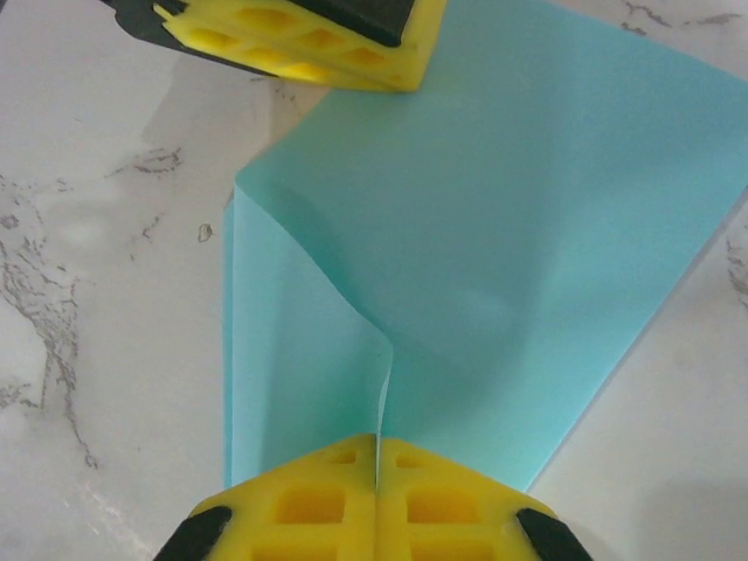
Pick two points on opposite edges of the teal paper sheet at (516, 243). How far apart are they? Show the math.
Real span ≈ 11.2 cm
Endpoints: (233, 238), (701, 247)
Apparent span = sqrt((701 - 233)^2 + (247 - 238)^2) = 468 px
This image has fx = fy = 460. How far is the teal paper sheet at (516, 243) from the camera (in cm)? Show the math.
Depth = focal length * real span / apparent span = 460 * 11.2 / 468 = 11.0 cm
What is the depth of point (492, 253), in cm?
10.9
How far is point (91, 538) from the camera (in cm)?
10.2
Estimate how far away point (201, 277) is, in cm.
11.6
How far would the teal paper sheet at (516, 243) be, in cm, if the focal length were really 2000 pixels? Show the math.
Depth = focal length * real span / apparent span = 2000 * 11.2 / 468 = 47.9 cm
